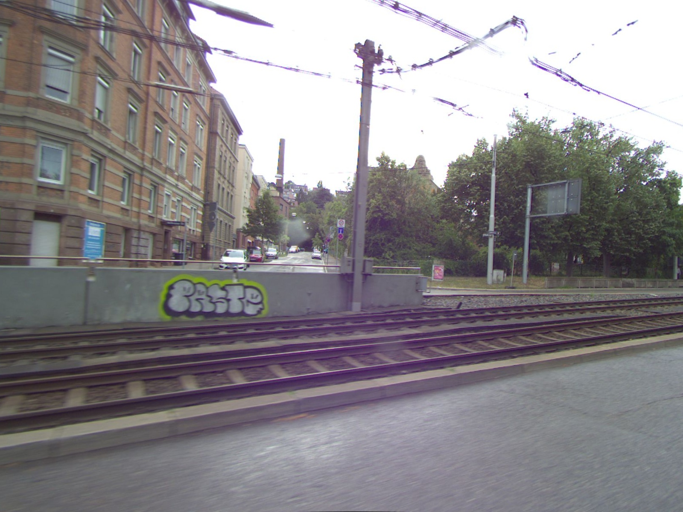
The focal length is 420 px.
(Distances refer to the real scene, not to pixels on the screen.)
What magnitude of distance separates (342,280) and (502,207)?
79.0 feet

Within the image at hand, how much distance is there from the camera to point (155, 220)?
28.1 metres

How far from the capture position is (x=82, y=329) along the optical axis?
896cm

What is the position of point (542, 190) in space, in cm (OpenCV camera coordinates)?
(1541, -479, 3165)

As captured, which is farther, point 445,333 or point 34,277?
point 34,277

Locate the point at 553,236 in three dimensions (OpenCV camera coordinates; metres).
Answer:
(17.31, -1.50, 33.66)

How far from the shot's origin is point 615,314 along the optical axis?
39.1 ft

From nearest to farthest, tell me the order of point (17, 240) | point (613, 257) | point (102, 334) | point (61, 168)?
point (102, 334) → point (17, 240) → point (61, 168) → point (613, 257)

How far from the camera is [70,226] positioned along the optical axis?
61.0 ft

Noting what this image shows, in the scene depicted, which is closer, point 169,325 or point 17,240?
point 169,325

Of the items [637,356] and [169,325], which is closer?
[637,356]

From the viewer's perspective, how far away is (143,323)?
31.6 feet

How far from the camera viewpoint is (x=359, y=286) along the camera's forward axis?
517 inches

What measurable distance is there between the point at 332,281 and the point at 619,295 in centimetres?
1386

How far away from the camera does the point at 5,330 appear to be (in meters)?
8.50

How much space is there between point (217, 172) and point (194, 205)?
25.6ft

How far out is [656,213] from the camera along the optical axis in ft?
127

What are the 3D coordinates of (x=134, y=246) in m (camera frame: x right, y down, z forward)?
(-12.09, -0.53, 25.08)

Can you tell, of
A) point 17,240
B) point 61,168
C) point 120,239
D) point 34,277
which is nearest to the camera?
point 34,277

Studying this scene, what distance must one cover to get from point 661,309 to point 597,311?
2.78m

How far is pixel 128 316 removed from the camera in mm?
10248

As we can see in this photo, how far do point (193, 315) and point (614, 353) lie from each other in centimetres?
931

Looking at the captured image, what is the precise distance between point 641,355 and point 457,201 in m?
26.6
